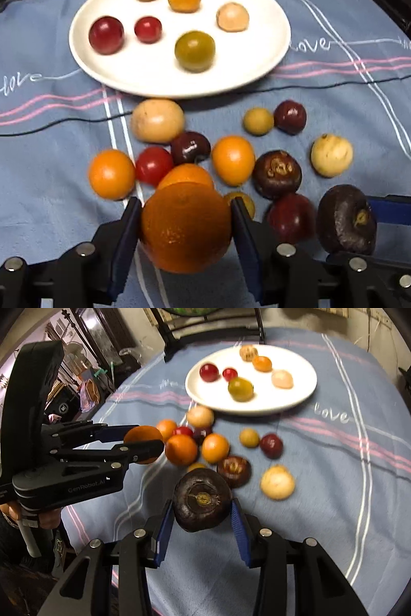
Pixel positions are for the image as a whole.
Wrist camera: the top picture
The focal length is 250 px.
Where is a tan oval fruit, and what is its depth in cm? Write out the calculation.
Location: (157, 121)
Edge pixels: (130, 121), (184, 121)
Span in pixels = 184 - 130 = 54 px
True span: about 4.5 cm
Depth = focal length * true span / span in pixels = 250 * 4.5 / 54 = 20.8 cm
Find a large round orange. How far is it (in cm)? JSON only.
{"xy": [185, 226], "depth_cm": 9.8}
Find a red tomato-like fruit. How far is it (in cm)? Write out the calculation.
Location: (152, 165)
Edge pixels: (138, 180), (166, 150)
Span in pixels = sqrt((166 - 138)^2 + (180 - 150)^2) = 41 px
True span: about 3.1 cm
Depth = focal length * true span / span in pixels = 250 * 3.1 / 41 = 18.9 cm
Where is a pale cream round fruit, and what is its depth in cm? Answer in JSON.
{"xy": [332, 155], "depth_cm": 18.0}
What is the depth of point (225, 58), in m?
0.26
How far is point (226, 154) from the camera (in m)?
0.18
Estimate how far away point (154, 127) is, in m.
0.20
